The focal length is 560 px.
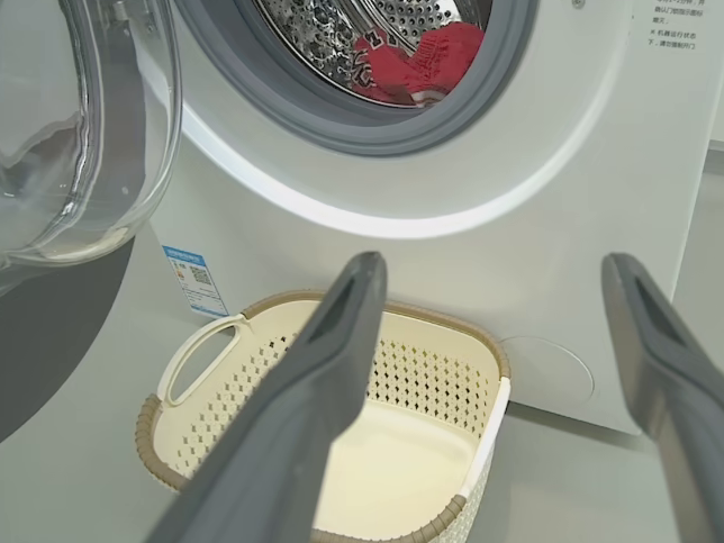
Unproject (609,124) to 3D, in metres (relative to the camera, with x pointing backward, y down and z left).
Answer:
(-0.339, -0.097, -0.163)

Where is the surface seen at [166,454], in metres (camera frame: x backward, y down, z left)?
(-0.489, 0.144, 0.150)

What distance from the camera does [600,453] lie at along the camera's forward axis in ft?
1.78

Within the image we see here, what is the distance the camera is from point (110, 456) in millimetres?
652

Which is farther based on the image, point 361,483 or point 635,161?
point 361,483

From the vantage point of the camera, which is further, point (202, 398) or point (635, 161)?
point (202, 398)

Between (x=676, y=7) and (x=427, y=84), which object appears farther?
(x=427, y=84)

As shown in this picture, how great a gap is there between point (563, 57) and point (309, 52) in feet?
0.96

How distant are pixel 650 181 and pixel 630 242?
0.06 meters

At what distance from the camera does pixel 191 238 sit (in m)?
0.66

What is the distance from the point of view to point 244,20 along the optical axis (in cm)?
51.2

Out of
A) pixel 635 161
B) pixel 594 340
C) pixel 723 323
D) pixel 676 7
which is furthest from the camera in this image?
pixel 723 323

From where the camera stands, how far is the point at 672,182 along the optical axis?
13.51 inches

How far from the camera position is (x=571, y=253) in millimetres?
421

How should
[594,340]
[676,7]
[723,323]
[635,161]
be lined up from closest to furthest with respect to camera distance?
[676,7], [635,161], [594,340], [723,323]

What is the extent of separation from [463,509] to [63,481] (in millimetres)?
447

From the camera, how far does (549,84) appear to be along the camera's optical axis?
0.36 meters

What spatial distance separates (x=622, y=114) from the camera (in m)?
0.33

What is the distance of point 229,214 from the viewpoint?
0.60 m

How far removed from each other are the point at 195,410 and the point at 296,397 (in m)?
0.48

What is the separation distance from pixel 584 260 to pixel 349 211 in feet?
0.74

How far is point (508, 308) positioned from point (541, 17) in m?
0.25

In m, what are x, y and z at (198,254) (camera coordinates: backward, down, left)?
(-0.671, -0.021, 0.180)
